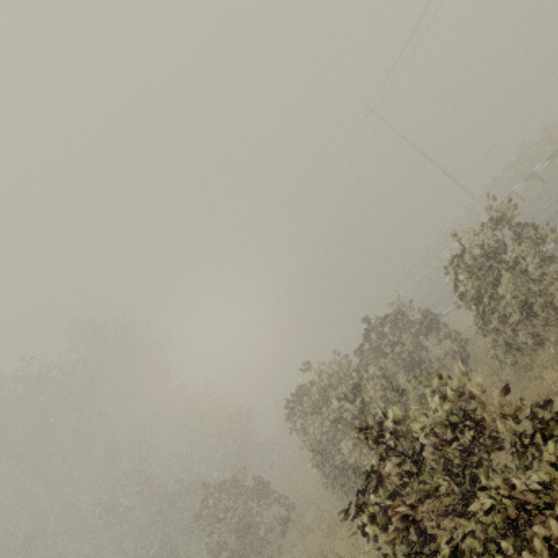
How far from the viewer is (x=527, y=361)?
35.1ft

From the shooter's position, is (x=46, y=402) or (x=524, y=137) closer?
(x=46, y=402)

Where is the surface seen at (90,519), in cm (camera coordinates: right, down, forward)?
(-1039, 1315, 3064)

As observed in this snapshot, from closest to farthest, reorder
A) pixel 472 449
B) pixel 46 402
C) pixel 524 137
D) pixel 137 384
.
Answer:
1. pixel 472 449
2. pixel 46 402
3. pixel 137 384
4. pixel 524 137

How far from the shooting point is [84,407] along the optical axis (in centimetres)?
3041

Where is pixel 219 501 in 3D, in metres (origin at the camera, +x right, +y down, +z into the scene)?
(-2.28, 8.52, 21.20)

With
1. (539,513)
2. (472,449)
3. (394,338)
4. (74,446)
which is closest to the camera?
(539,513)

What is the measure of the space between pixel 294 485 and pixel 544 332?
63.8ft

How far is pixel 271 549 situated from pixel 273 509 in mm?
9282

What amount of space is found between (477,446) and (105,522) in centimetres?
2595

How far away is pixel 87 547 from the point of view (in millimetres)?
27023

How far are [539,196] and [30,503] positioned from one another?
2929cm

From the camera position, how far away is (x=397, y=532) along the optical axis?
5.05 m

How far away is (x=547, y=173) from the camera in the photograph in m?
26.0

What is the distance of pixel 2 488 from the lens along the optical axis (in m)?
31.3

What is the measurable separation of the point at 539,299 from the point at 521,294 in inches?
13.0

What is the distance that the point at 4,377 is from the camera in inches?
1105

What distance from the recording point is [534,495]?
3.89 m

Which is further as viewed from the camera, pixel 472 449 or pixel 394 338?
pixel 394 338
